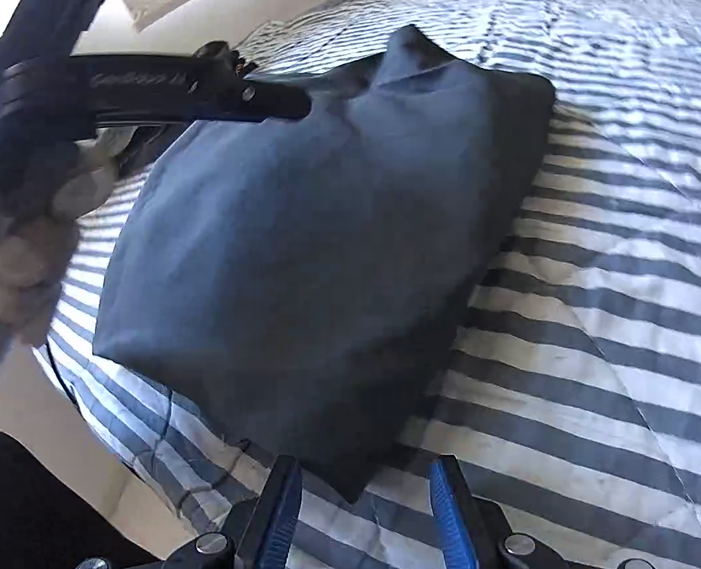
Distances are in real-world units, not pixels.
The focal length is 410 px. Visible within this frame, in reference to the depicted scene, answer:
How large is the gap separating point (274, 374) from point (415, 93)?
178 millimetres

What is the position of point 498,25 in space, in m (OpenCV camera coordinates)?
(0.155, -0.295, 0.361)

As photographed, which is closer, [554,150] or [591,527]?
[591,527]

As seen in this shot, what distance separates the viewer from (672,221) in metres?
0.141

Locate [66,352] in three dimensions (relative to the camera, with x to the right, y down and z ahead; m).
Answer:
(-0.256, 0.048, 0.296)

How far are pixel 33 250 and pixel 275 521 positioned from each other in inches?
4.72

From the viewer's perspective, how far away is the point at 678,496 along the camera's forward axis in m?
0.082

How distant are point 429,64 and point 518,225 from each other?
0.417ft

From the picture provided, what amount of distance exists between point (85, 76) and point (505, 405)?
17.4 cm

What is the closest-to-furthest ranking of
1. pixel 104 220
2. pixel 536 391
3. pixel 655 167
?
pixel 536 391 < pixel 655 167 < pixel 104 220

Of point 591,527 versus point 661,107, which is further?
point 661,107

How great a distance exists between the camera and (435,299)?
143 millimetres

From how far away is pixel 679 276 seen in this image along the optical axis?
124 millimetres

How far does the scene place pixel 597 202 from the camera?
165mm

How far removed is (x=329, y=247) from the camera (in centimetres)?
16.6

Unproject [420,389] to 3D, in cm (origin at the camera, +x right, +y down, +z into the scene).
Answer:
(2.5, 3.7, 13.9)

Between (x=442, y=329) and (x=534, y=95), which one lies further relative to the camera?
(x=534, y=95)

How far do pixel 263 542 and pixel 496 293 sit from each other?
0.409ft

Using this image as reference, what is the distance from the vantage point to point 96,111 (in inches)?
4.36

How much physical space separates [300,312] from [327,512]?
0.075 m

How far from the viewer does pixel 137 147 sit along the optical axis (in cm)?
47.7

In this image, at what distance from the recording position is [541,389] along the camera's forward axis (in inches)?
4.88

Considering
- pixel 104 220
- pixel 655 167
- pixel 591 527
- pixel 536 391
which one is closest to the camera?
pixel 591 527
